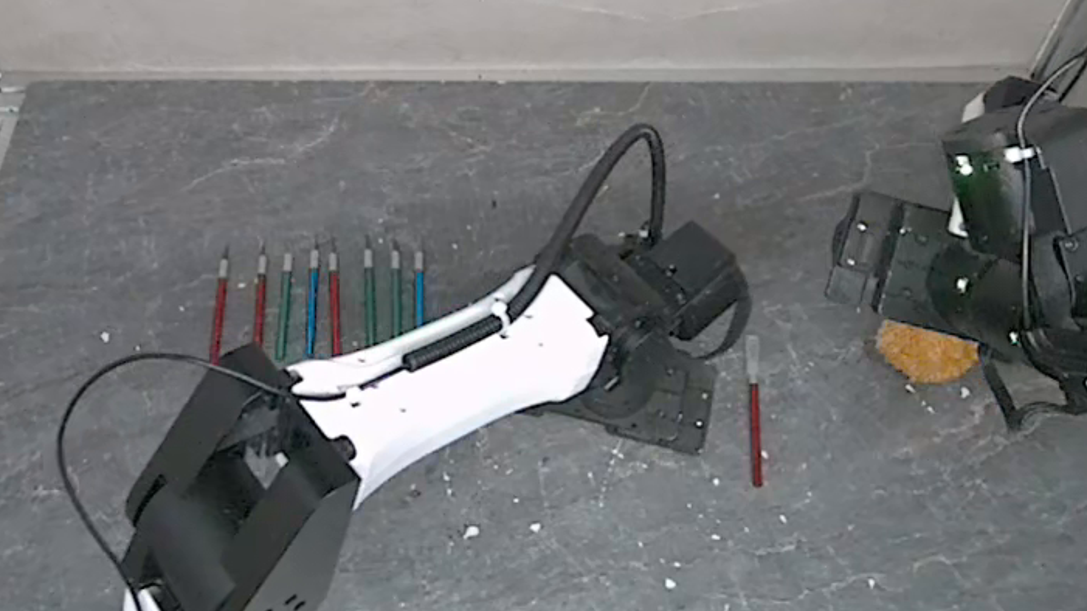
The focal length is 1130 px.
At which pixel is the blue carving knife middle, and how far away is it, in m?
(315, 289), 1.059 m
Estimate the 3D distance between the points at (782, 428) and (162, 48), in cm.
75.6
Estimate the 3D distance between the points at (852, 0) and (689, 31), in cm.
17.1
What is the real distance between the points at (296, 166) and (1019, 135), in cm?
77.9
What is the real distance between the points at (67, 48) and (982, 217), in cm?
99.6
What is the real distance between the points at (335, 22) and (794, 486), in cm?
65.1
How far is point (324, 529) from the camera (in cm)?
49.6
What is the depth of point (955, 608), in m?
0.873
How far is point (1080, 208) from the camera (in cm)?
50.2
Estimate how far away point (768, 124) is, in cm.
119.7
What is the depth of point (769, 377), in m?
1.005
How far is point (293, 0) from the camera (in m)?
1.190
